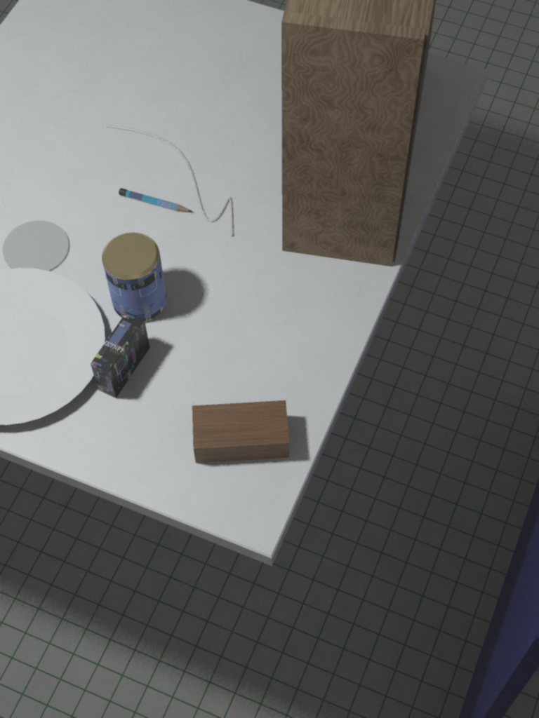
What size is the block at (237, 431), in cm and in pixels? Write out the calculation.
Actual size ≈ 11.6 cm
Edges: (193, 434), (287, 428)
Apparent size = √((287 - 193)² + (434 - 428)²) = 94 px
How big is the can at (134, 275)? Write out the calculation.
Actual size ≈ 11.6 cm
Edges: (127, 233), (141, 317)
Apparent size = √((141 - 127)² + (317 - 233)²) = 85 px
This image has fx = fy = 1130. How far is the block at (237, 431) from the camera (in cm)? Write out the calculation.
Depth = focal length × actual size / apparent size = 1130 × 11.6 / 94 = 139.4 cm
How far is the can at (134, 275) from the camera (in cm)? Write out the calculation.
Depth = focal length × actual size / apparent size = 1130 × 11.6 / 85 = 154.2 cm
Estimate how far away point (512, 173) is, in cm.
273.6
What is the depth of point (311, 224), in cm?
151.2
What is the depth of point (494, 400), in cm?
242.1
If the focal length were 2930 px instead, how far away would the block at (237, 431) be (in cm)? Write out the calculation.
Depth = focal length × actual size / apparent size = 2930 × 11.6 / 94 = 361.6 cm
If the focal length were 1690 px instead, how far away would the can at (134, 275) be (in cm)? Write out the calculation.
Depth = focal length × actual size / apparent size = 1690 × 11.6 / 85 = 230.6 cm
